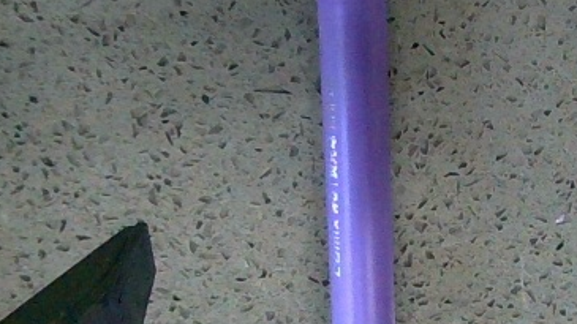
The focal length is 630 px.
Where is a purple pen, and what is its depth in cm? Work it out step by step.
Position in the image: (359, 190)
Opposite edges: (327, 218), (392, 216)
Size in pixels = √((392 - 327)² + (218 - 216)²) = 65 px
Actual size ≈ 1.5 cm
Depth = focal length · actual size / size in pixels = 630 · 1.5 / 65 = 14.5 cm
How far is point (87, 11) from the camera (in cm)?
15.1
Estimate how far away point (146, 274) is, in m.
0.099
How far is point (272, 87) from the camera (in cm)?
15.6
